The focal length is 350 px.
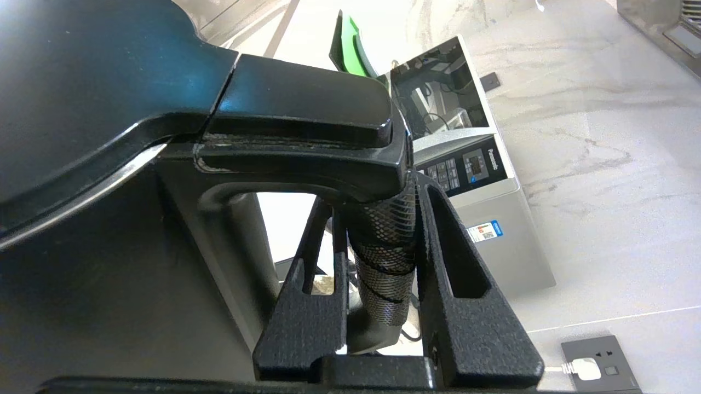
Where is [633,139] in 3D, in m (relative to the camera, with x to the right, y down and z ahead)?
(0.654, -0.137, 0.810)

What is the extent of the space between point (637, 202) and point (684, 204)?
72mm

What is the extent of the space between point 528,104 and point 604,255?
52.4cm

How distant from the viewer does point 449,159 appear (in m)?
0.556

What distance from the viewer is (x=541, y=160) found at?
91.6 centimetres

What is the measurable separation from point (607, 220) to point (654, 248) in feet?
0.336

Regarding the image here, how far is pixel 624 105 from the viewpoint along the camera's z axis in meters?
0.872

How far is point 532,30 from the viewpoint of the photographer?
4.070ft

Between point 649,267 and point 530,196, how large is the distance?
285 millimetres

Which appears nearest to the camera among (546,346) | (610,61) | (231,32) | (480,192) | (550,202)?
(480,192)

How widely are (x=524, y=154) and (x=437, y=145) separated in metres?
0.502

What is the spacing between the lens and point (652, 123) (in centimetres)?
80.5

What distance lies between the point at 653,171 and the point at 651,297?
12.00 inches

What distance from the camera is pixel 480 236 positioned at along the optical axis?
23.19 inches

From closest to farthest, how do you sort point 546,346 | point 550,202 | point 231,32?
point 546,346 → point 550,202 → point 231,32

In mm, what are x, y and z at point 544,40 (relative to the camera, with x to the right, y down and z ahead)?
(647, -536, 1177)

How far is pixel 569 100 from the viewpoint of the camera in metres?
0.973

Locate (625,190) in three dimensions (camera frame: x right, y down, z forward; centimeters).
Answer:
(59.2, -1.7, 75.6)

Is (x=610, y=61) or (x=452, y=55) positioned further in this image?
(x=610, y=61)

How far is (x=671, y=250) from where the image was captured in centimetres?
64.0

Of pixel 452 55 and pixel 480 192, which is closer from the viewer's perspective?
pixel 480 192

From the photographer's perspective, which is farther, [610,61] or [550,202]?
[610,61]

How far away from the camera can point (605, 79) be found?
94.9 cm
